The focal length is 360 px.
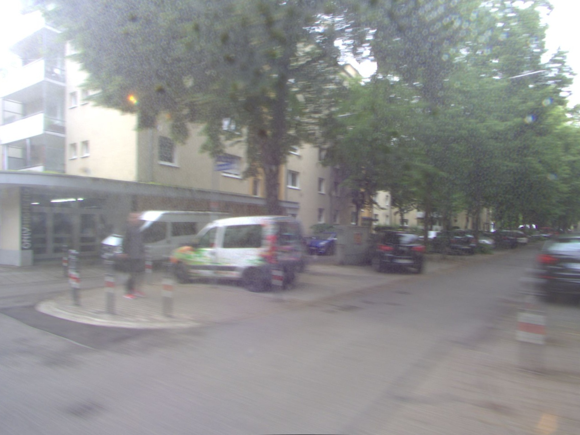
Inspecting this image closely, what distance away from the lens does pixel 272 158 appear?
12.1 meters

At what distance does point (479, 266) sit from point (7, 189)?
782 inches

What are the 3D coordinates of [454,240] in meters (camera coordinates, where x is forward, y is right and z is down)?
(20.86, 9.81, 1.29)

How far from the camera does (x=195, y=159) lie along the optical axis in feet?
67.2

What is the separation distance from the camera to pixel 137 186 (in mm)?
15832

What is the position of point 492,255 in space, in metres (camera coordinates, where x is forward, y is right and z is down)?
(21.59, 12.56, 2.24)

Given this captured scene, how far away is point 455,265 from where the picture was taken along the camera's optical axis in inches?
607

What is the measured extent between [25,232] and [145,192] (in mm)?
4699

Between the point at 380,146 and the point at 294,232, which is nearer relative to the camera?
the point at 294,232

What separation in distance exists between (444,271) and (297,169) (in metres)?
18.6

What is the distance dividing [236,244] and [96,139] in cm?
1429

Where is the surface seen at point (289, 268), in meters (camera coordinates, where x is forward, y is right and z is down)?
(8.60, 0.00, 1.18)

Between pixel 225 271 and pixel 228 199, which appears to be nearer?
pixel 225 271

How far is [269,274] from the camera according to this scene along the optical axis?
8171 mm

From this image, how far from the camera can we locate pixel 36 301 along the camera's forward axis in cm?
738

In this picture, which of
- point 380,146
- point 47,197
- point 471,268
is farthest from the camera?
point 47,197

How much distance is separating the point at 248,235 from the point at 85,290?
13.4ft

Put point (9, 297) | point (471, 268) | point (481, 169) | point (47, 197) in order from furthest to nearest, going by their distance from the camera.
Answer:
point (481, 169), point (47, 197), point (471, 268), point (9, 297)

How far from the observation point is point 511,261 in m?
17.9

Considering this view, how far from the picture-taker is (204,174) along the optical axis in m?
21.1

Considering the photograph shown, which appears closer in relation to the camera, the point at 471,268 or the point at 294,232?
the point at 294,232

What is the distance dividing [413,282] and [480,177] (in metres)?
15.2

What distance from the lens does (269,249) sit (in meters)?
8.28
